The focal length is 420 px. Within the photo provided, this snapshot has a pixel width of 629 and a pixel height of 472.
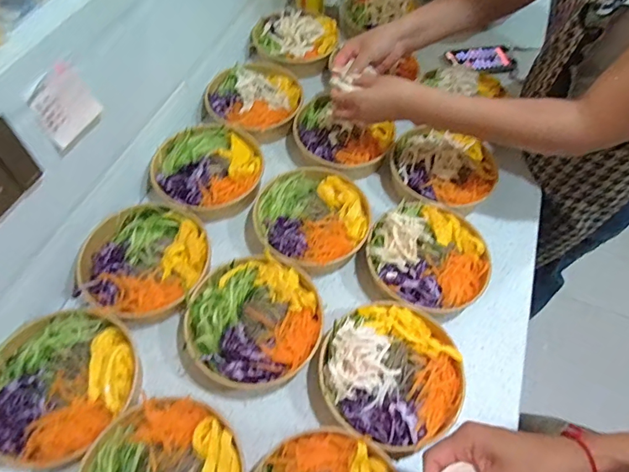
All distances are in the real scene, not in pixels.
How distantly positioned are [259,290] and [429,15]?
0.495 m

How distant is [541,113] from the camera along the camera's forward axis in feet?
1.723

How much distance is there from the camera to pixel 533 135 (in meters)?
0.545

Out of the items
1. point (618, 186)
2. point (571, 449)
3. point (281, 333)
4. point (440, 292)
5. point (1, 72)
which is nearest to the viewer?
point (571, 449)

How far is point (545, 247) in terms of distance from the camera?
32.00 inches

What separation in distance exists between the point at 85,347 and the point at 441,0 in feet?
2.289

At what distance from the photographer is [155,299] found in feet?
1.802

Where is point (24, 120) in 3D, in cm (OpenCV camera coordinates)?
(-29.6, -11.8, 42.7)

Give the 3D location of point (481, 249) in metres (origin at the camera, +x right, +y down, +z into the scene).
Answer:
(0.245, 0.020, 0.616)

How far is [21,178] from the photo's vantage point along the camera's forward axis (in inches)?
17.37

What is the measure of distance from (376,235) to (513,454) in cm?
34.0

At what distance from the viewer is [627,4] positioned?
454 millimetres

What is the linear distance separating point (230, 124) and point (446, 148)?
1.208ft

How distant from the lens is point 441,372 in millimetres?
517

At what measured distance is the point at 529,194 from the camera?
2.388 ft

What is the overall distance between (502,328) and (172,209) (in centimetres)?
50.8

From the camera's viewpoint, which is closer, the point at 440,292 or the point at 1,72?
the point at 1,72

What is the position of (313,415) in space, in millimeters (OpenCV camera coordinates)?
(-1, 229, 534)

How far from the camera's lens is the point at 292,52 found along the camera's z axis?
0.836m

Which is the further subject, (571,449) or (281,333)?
(281,333)

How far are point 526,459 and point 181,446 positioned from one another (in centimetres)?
33.7

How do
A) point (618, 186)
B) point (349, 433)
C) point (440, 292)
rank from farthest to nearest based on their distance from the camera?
point (618, 186), point (440, 292), point (349, 433)

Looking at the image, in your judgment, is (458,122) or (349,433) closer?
(349,433)
